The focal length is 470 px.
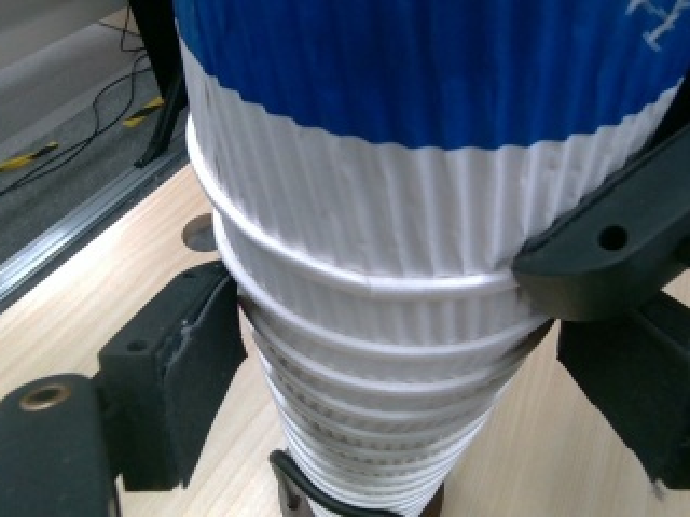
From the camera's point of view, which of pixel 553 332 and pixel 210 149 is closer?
pixel 210 149

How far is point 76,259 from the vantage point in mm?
427

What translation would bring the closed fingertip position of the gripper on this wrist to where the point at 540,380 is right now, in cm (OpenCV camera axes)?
(14.1, 8.8, 24.9)

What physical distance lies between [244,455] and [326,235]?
1.001ft

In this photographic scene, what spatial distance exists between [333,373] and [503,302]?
0.033 m

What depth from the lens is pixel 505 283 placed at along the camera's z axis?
2.38 inches

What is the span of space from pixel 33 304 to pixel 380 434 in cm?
40.2

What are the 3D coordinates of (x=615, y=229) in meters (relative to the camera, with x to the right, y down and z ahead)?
(0.030, -0.003, 0.051)

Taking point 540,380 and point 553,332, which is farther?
point 553,332

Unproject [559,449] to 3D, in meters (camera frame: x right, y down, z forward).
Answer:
(0.154, 0.137, 0.329)

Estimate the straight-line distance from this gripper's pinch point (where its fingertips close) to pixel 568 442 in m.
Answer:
0.293

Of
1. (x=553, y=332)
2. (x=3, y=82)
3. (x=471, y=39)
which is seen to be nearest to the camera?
(x=471, y=39)

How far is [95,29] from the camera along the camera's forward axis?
71.25 inches

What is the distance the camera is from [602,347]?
8.4 cm

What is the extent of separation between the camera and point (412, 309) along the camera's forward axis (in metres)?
0.065

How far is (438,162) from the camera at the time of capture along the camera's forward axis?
0.161ft

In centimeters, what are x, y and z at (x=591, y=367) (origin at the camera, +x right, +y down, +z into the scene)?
(4.7, 2.1, 8.7)

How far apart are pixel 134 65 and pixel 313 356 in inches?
84.17

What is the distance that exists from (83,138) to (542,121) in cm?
180.0

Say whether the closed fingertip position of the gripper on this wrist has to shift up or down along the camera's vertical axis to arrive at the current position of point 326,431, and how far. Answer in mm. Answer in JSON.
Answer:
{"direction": "down", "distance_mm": 31}

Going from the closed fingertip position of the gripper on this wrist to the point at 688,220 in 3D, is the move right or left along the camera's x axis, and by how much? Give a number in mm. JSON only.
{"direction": "right", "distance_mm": 24}

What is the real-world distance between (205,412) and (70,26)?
1952 millimetres

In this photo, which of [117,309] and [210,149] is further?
[117,309]

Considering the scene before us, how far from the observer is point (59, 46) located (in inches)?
67.23

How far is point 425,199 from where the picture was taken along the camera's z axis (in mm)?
53

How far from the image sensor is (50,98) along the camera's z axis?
1.662 meters

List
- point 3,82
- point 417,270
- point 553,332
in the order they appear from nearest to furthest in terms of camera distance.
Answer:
point 417,270 < point 553,332 < point 3,82
